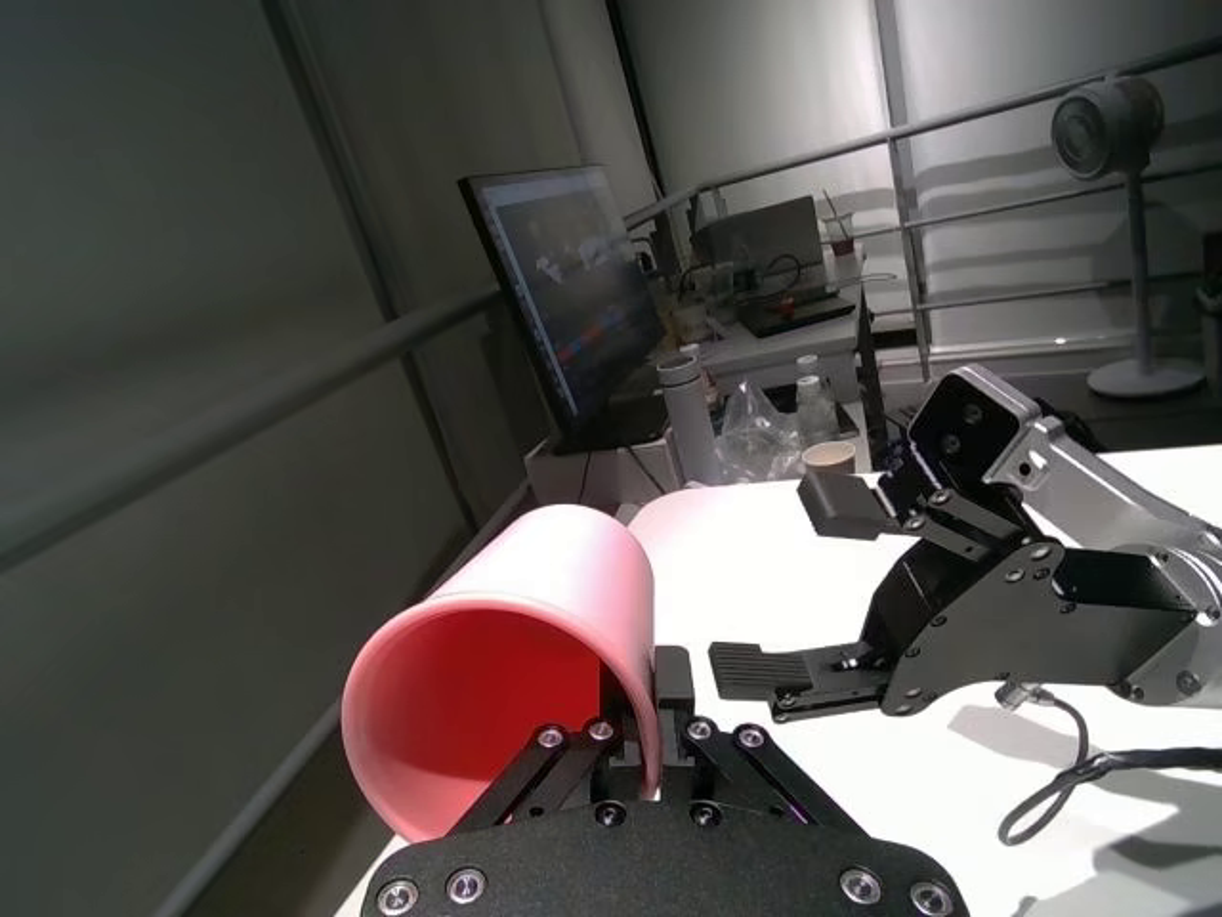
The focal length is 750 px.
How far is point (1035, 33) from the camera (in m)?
2.512
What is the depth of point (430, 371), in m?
1.452
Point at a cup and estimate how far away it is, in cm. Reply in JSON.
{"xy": [825, 457], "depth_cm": 102.8}
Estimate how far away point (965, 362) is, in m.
3.053
